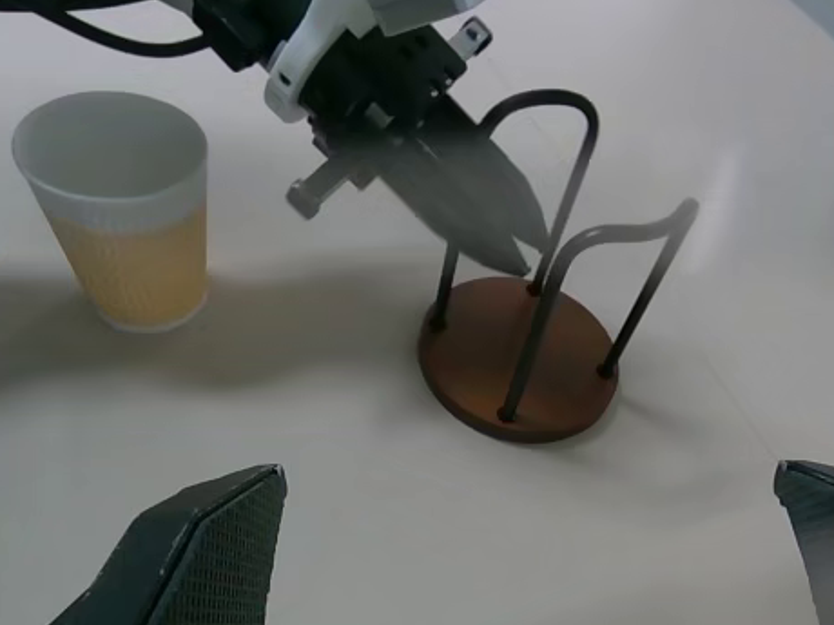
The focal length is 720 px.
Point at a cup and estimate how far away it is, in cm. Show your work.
Position in the image: (113, 162)
Endpoints: (108, 92), (112, 324)
Size in pixels = √((112 − 108)² + (324 − 92)²) = 232 px
Real size ≈ 10.1 cm
Distance = focal length × real size ÷ size in pixels = 720 × 10.1 ÷ 232 = 31.3 cm
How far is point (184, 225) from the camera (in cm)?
29.0
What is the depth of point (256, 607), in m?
0.091
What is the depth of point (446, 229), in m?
0.309
